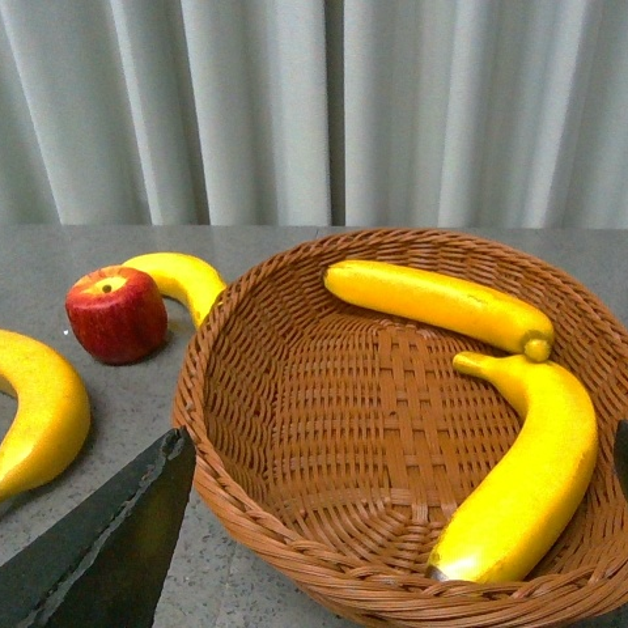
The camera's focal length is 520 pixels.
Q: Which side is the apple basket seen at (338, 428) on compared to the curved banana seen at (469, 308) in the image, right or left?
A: Left.
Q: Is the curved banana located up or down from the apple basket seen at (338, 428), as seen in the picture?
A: Up.
